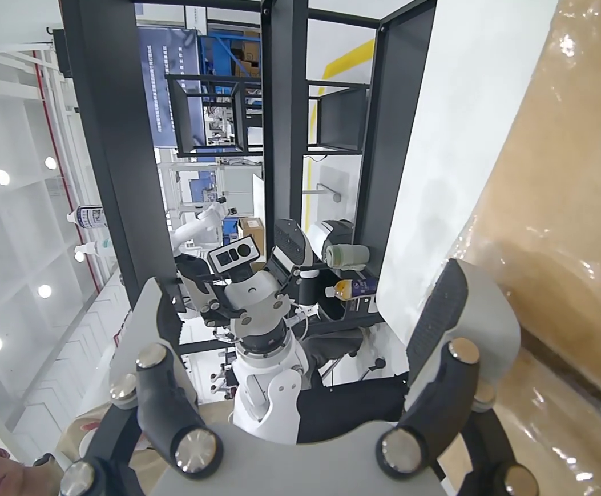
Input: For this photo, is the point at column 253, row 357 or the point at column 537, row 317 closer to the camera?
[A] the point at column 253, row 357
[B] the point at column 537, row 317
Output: [B] the point at column 537, row 317
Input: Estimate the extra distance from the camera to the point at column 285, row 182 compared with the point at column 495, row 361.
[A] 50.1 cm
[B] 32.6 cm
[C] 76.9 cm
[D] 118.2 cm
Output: [A] 50.1 cm
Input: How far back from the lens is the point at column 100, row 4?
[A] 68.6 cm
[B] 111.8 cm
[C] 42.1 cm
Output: [C] 42.1 cm
